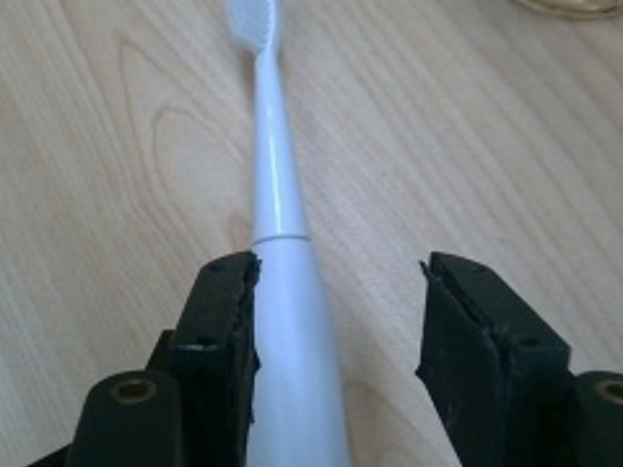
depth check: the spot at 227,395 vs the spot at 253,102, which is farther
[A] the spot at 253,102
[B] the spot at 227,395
A
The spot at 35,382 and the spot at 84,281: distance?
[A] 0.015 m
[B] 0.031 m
B
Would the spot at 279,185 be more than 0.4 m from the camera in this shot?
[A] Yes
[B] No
B
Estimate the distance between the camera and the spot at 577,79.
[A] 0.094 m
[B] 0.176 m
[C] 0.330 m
B
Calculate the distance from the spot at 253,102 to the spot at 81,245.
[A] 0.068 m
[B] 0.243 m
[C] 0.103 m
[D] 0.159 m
A
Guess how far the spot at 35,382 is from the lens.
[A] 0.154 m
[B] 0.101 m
A
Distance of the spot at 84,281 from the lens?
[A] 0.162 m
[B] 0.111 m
A
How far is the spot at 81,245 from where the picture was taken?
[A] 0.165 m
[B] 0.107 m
A
